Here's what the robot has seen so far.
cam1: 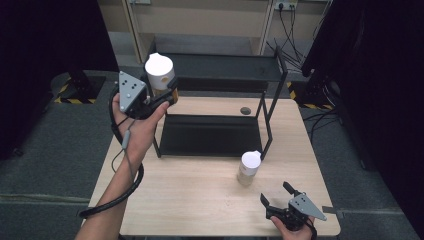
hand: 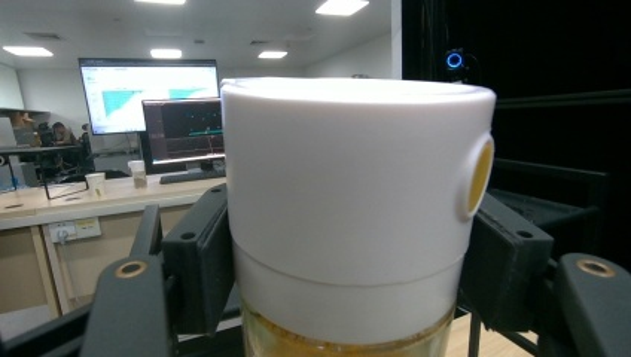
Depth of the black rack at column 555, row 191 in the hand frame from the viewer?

approximately 1.06 metres

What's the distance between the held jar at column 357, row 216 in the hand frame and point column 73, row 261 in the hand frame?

approximately 1.58 metres

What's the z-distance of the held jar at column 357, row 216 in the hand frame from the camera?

approximately 0.06 metres

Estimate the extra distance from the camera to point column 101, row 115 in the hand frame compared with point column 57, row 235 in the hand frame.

approximately 2.24 metres

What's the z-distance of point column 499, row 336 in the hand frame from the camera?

approximately 0.56 metres

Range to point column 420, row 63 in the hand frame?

approximately 1.24 metres

